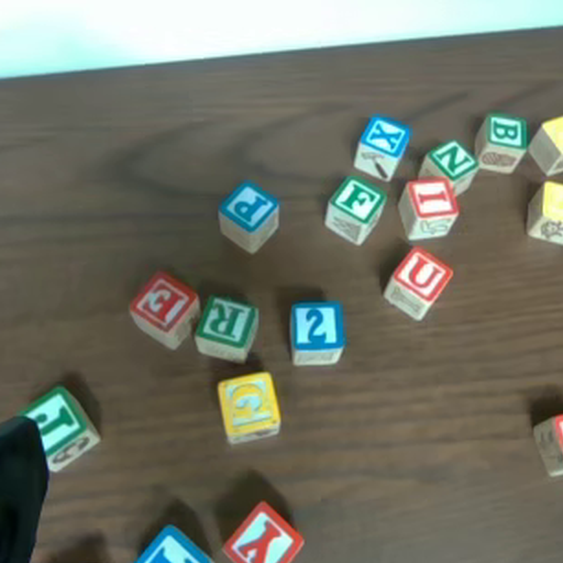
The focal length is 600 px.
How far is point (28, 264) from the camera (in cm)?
38.7
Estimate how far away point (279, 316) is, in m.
0.388
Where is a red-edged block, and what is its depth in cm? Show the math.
Position in the image: (164, 309)
Edges: (141, 292), (191, 326)
Apparent size = √((191 - 141)² + (326 - 292)²) = 60 px
Real size ≈ 3.6 cm
Distance from the camera = focal length · real size / apparent size = 600 · 3.6 / 60 = 36.0 cm
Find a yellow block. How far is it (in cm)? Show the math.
Position in the image: (250, 406)
Edges: (243, 376), (254, 431)
Apparent size = √((254 - 243)² + (431 - 376)²) = 56 px
Real size ≈ 3.1 cm
Distance from the camera = focal length · real size / apparent size = 600 · 3.1 / 56 = 33.2 cm
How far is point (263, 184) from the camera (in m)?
0.435
